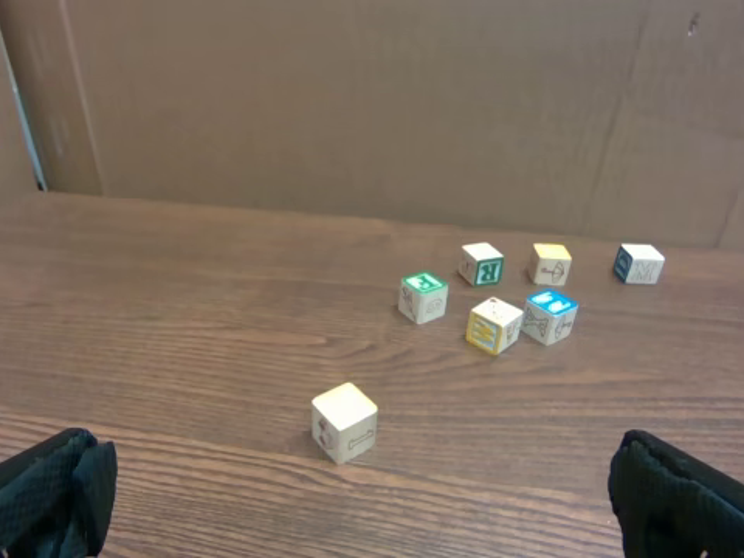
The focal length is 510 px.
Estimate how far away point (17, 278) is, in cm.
48.1
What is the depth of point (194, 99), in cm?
62.2
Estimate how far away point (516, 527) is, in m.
0.267
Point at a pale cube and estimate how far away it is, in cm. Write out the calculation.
Position in the image: (346, 411)
Endpoints: (329, 390), (360, 453)
Size in the image = √((360 - 329)² + (453 - 390)²) = 70 px
True size ≈ 4.1 cm
Distance = focal length · true size / size in the image = 510 · 4.1 / 70 = 29.9 cm
